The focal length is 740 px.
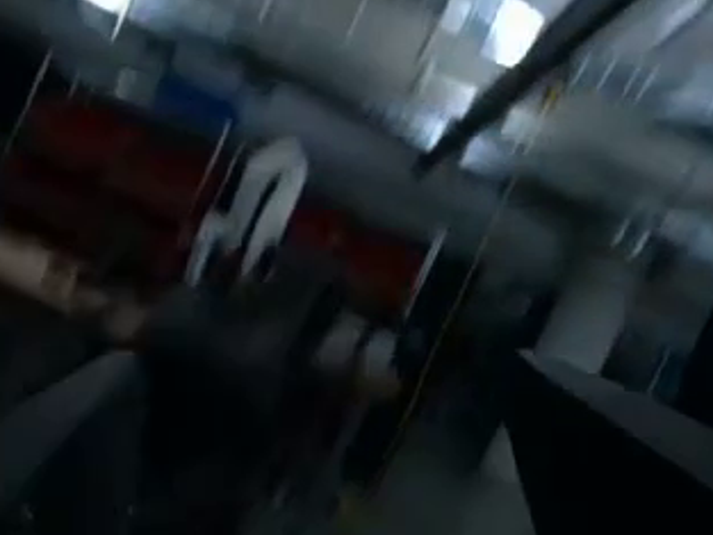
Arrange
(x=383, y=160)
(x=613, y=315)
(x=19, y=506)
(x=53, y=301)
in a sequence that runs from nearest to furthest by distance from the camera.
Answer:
(x=19, y=506) < (x=53, y=301) < (x=383, y=160) < (x=613, y=315)

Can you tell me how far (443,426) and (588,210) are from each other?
1.571 meters

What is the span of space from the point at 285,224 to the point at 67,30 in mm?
1970

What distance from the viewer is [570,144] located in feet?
13.404

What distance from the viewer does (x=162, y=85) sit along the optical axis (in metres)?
3.787

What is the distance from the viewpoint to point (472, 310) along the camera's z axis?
446.9 cm

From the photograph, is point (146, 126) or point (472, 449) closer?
point (146, 126)

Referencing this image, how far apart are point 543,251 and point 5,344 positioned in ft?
10.063

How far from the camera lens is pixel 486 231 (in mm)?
4458

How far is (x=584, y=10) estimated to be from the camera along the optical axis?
226.7 centimetres

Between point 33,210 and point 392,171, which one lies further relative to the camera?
point 392,171

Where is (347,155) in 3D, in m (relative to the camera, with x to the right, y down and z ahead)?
(-0.062, -0.630, 4.188)

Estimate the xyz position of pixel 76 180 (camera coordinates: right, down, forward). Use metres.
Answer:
(-1.424, -0.441, 3.605)

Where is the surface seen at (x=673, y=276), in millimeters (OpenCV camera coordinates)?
(1883, 53, 4688)

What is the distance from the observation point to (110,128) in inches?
145.40

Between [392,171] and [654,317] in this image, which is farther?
[654,317]

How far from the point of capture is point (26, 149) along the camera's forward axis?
3.579 meters

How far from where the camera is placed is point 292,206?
8.653 feet

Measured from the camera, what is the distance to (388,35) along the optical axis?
3733mm

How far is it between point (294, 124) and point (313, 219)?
0.543 m

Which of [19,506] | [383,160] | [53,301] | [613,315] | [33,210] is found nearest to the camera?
[19,506]

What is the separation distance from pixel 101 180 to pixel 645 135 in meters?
2.797

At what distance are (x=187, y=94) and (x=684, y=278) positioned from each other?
10.271 feet
